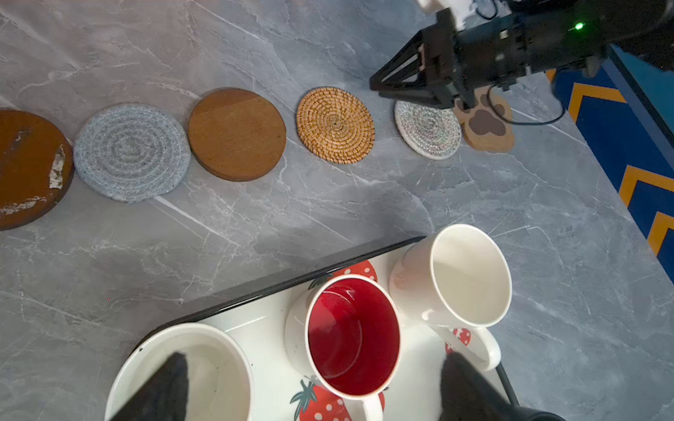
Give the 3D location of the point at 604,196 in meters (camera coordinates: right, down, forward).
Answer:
(0.427, -0.024, 0.573)

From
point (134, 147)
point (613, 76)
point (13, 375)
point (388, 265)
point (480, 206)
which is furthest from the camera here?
point (613, 76)

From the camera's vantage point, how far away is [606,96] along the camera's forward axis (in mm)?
622

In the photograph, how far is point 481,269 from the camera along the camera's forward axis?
344 millimetres

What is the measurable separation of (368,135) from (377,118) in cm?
3.6

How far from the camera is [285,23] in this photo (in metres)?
0.463

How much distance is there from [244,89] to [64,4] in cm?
22.7

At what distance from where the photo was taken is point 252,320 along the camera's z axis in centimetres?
32.9

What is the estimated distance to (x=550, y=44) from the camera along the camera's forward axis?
29.5cm

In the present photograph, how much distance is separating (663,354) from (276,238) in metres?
0.547

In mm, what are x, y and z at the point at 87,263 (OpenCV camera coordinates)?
(-227, 44, 299)

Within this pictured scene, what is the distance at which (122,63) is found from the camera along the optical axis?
0.363 meters

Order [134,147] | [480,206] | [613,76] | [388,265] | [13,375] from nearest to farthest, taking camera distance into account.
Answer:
[13,375] → [134,147] → [388,265] → [480,206] → [613,76]

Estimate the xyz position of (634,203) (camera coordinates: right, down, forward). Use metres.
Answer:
(0.519, -0.015, 0.629)

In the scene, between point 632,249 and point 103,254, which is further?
point 632,249

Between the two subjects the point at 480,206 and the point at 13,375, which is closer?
the point at 13,375

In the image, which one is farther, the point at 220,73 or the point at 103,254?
the point at 220,73

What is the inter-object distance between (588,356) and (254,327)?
0.418m

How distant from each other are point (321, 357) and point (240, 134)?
236 mm

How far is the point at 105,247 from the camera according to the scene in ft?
1.007

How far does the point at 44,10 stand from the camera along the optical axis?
350 millimetres

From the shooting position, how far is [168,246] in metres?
0.326

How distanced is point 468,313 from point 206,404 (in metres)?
0.229
